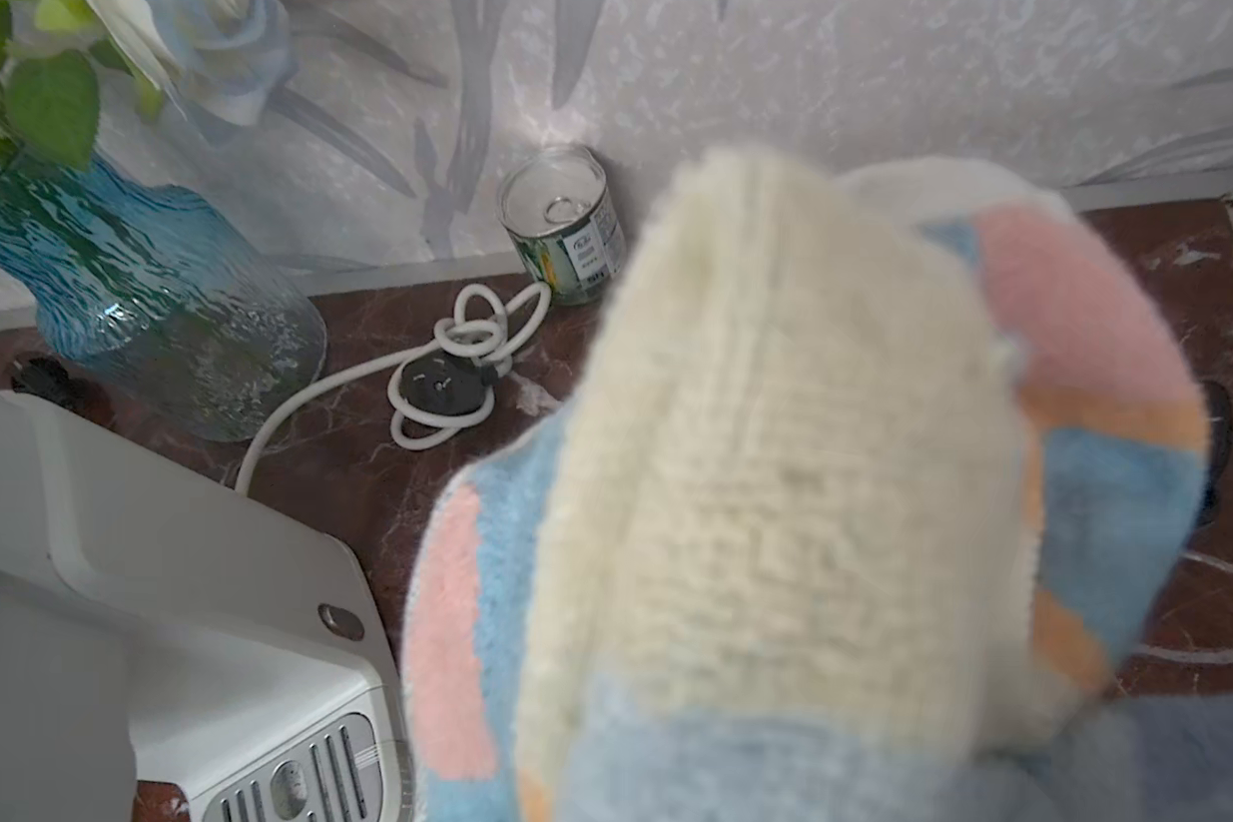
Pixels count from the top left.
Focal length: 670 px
If air were blown at the white machine located at 31,619 from the photo's middle outward, which way would the white machine located at 31,619 be pushed, left or right?
left
If the camera turned toward the white machine located at 31,619 and badly overshot, from which edge of the view would the white machine located at 31,619 leave, right or left?
right
